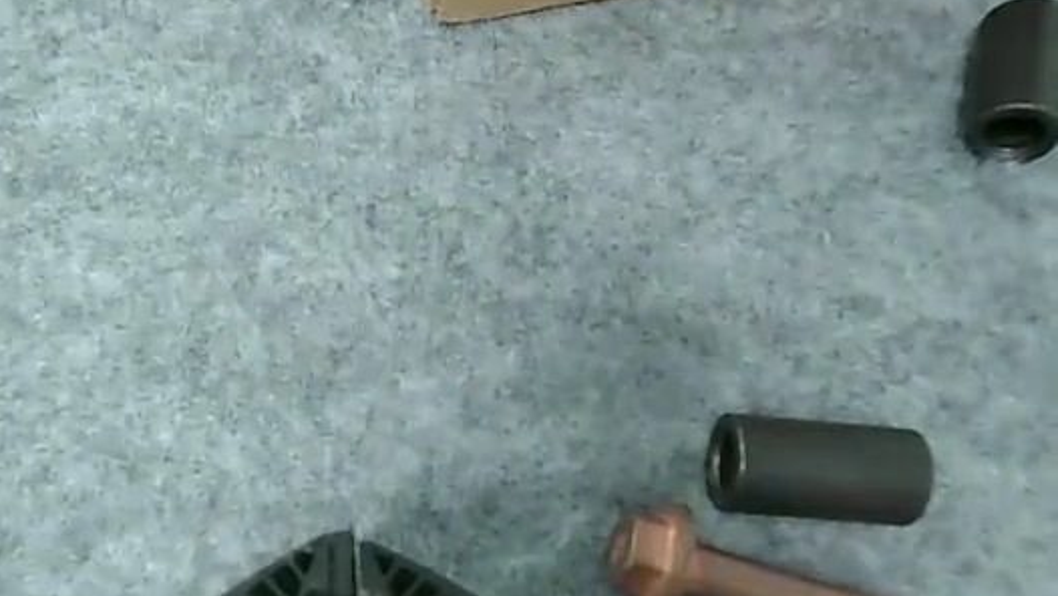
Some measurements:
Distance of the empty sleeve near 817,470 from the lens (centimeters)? Somewhere near 15.8 cm.
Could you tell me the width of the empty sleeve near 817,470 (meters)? The empty sleeve near 817,470: about 0.017 m.
